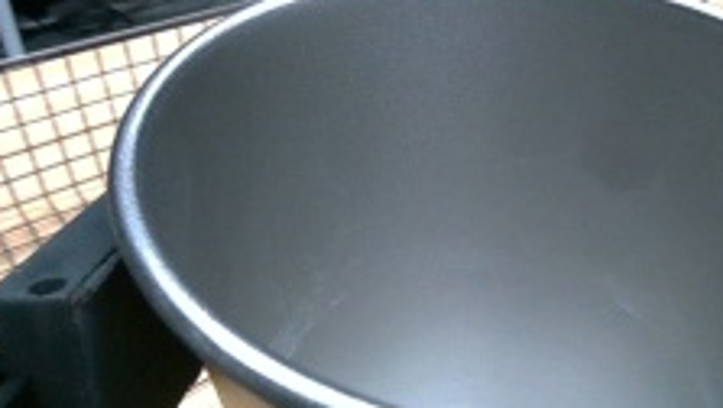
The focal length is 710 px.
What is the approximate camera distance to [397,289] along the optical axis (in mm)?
127

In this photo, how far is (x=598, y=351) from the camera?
0.121 meters

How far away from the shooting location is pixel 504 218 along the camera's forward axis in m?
0.121

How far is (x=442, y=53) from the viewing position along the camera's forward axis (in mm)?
98

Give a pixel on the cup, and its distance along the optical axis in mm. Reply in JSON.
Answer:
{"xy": [543, 247], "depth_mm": 122}

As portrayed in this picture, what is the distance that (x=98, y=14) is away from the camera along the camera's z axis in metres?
2.082

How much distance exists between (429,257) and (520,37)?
45mm

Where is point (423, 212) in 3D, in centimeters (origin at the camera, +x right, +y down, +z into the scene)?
(1.1, 0.1, 11.8)

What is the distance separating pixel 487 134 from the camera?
0.109 meters

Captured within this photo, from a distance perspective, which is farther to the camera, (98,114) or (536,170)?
(98,114)

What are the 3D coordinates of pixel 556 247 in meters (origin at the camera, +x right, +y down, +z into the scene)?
(0.034, 0.008, 0.120)

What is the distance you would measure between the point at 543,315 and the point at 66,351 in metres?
0.085

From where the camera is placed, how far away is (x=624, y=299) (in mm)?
113

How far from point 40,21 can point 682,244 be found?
221.2cm

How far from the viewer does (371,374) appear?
132 mm

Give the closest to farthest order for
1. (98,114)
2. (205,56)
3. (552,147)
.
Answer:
1. (205,56)
2. (552,147)
3. (98,114)

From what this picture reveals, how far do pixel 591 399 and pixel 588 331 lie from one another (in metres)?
0.012

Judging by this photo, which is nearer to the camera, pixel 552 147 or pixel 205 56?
pixel 205 56
